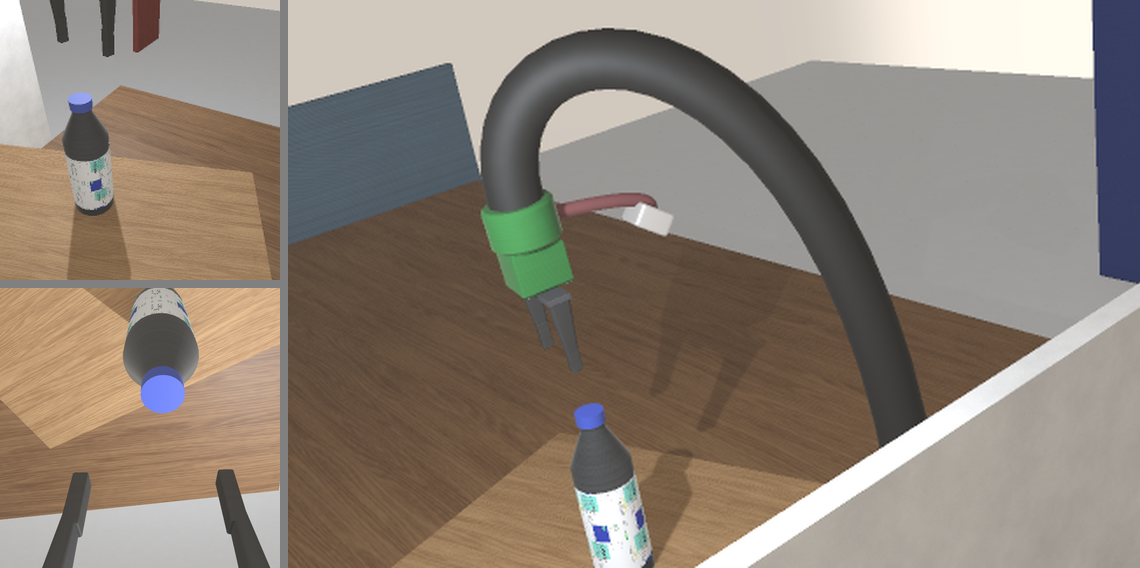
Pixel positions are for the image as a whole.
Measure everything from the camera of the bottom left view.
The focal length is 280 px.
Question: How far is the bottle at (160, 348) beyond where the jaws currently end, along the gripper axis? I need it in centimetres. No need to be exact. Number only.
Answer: 10

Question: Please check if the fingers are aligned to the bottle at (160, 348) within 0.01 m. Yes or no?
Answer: No

